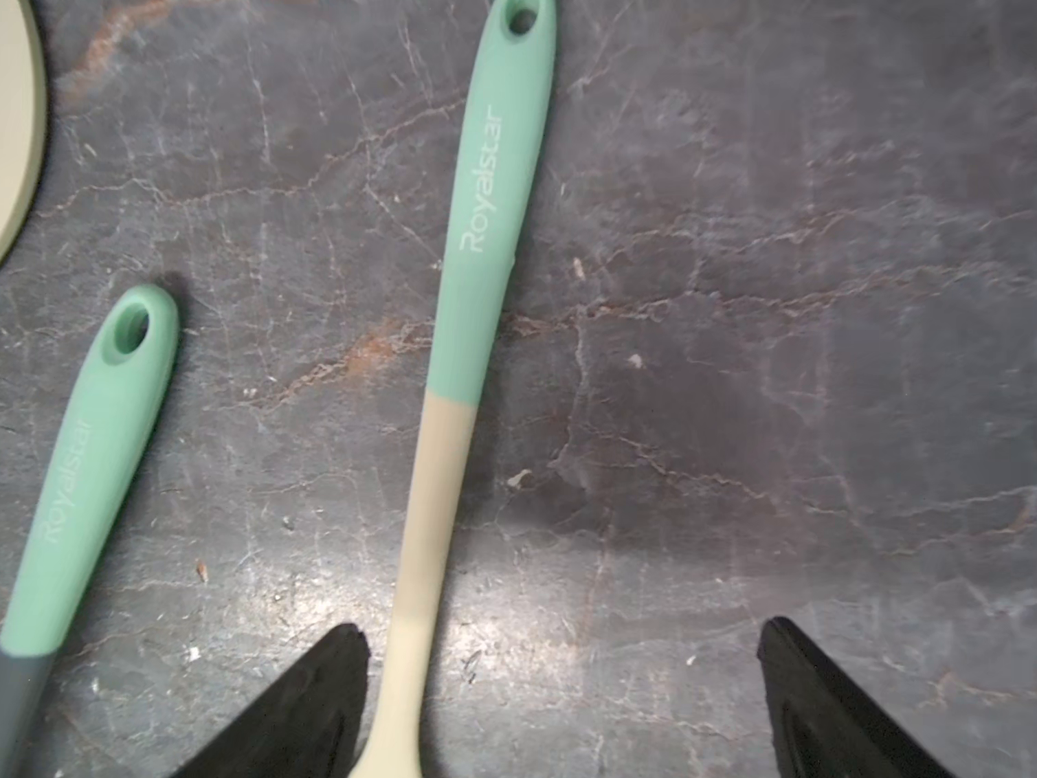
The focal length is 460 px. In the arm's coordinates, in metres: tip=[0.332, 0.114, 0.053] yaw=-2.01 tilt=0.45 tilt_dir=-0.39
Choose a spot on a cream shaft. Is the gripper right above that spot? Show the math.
Cream shaft: at (439, 464)
Spot straight below the gripper: (567, 577)
Offset right in the image ~ -0.034 m
Offset up in the image ~ 0.034 m
Image right, in the arm's axes = (cos(yaw), sin(yaw)) = (cos(-2.01), sin(-2.01)) = (-0.425, -0.905)
Image up, in the arm's axes = (-sin(yaw), cos(yaw)) = (0.905, -0.425)
Move = offset right * image right + offset up * image up = -0.034 * (-0.425, -0.905) + 0.034 * (0.905, -0.425) = (0.045, 0.016) m
Goal = tip + move = (0.332, 0.114) + (0.045, 0.016) = (0.377, 0.130) m
Length of the move = sqrt(0.045**2 + 0.016**2) = 0.048 m
Lined up (within 0.02 m)? 0.048 >= 0.02, so no
